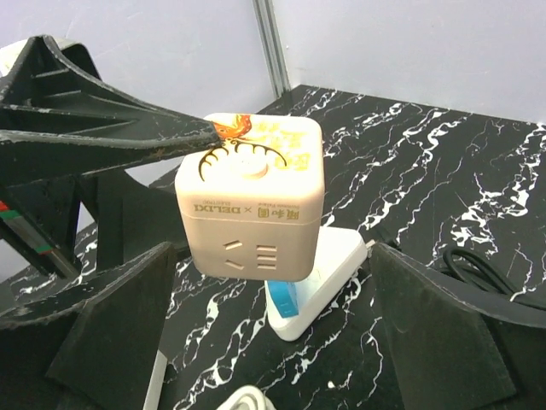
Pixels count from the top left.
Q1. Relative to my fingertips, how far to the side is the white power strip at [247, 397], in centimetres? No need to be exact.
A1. 2 cm left.

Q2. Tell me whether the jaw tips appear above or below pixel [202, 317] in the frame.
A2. Above.

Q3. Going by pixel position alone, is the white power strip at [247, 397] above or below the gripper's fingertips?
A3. Below.

